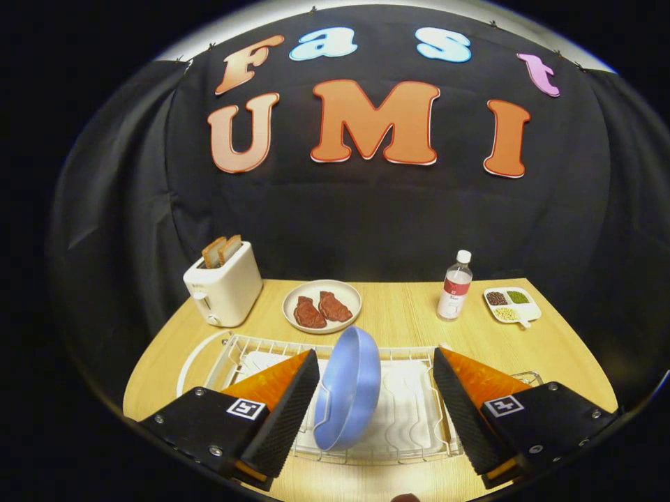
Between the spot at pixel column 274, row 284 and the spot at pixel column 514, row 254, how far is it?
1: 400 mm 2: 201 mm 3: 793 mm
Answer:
3
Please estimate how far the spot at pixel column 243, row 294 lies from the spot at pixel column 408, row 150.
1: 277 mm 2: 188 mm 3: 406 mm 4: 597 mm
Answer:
4
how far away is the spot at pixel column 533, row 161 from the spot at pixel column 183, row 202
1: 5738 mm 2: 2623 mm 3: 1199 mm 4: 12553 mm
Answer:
3
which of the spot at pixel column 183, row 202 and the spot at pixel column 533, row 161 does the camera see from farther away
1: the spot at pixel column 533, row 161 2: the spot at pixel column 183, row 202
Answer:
2
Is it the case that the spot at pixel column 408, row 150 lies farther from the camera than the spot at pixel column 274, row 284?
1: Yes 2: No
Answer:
2
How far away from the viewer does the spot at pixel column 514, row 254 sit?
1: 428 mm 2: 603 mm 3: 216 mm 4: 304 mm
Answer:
2
